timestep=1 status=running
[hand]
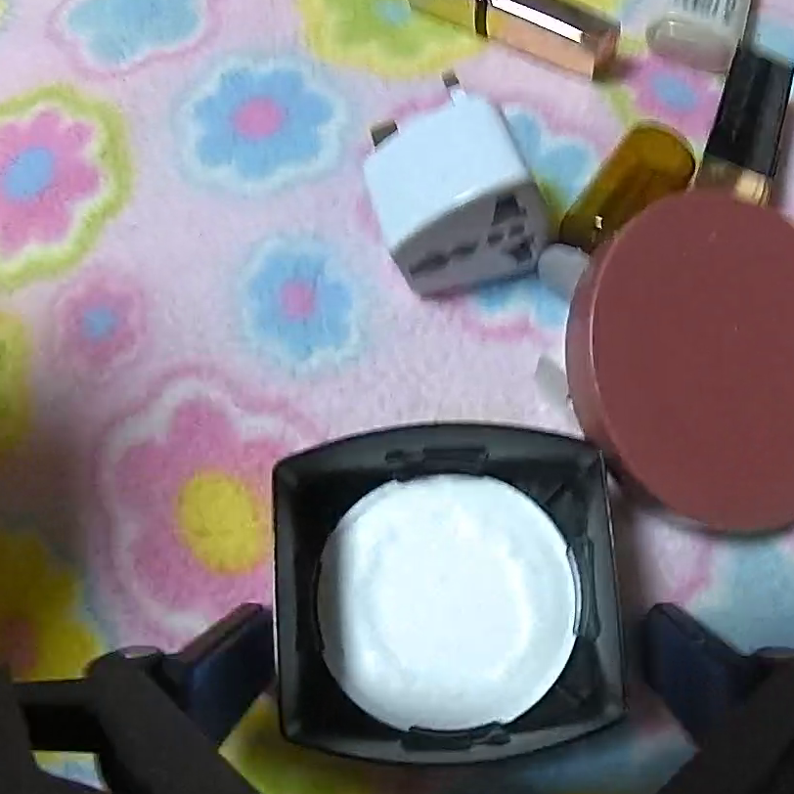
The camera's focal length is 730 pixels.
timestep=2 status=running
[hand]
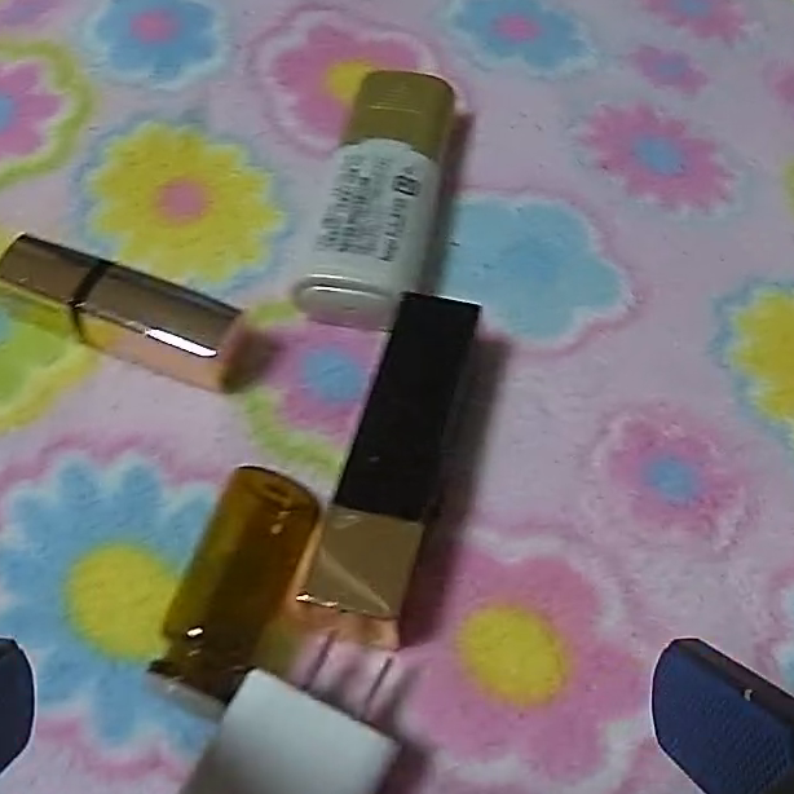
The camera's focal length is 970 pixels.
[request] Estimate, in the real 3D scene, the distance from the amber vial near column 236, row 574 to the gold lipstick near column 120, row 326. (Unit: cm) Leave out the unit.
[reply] 7.2
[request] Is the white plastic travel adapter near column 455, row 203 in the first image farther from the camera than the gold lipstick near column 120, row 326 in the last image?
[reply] no
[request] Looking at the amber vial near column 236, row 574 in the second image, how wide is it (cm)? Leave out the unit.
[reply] 2.1
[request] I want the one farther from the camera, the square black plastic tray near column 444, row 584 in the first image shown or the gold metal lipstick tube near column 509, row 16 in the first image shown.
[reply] gold metal lipstick tube
